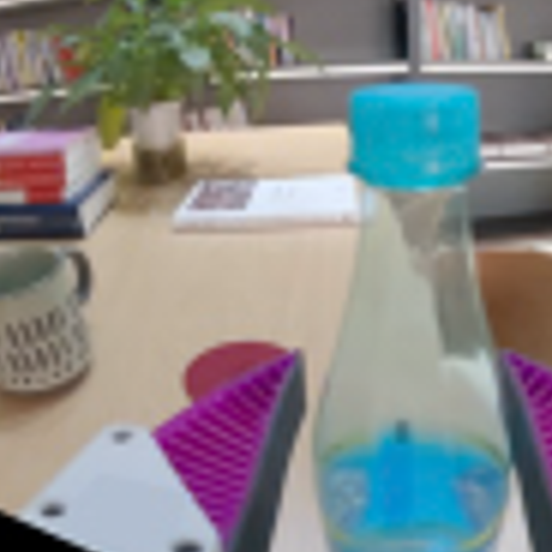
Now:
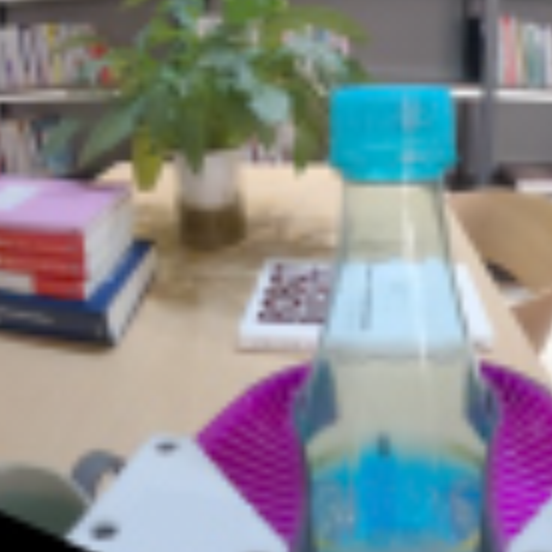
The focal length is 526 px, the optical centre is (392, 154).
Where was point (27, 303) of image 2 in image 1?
[20, 211]
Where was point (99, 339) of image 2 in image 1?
[74, 232]
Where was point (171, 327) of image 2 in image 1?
[127, 224]
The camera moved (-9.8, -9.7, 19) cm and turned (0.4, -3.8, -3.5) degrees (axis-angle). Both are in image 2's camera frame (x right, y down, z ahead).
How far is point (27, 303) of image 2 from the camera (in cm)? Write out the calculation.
Match in image 1: (20, 211)
Lens distortion: too large to triangulate
Depth ≈ 40.9 cm
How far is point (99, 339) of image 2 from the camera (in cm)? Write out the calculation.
Match in image 1: (74, 232)
Lens distortion: too large to triangulate
Depth ≈ 42.5 cm
